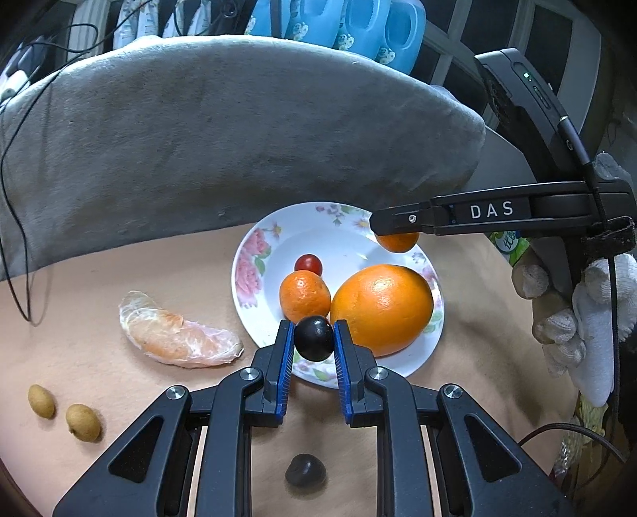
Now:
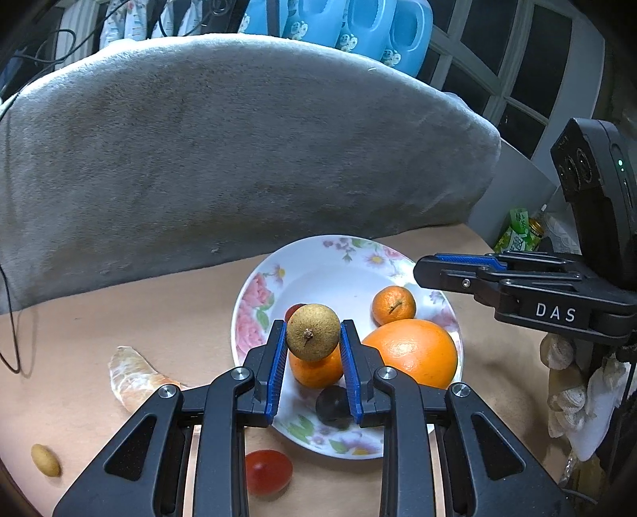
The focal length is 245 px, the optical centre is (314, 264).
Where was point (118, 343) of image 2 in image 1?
[130, 288]
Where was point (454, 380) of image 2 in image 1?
[434, 328]
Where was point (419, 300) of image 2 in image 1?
[401, 259]
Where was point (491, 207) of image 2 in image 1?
hidden
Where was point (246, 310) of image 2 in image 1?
[246, 255]
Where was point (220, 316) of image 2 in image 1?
[224, 267]
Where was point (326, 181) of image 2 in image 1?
[318, 156]
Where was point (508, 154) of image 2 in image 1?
[494, 142]
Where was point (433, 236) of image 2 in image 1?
hidden
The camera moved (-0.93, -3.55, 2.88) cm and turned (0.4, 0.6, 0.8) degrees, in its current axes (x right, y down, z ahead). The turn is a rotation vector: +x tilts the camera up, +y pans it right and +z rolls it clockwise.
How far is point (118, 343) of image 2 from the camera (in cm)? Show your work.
Match in image 1: (130, 288)
Lens distortion: too large to triangulate
Depth by eye ≈ 13.7 cm
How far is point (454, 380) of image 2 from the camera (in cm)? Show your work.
Match in image 1: (434, 328)
Lens distortion: too large to triangulate
Depth by eye ≈ 14.6 cm
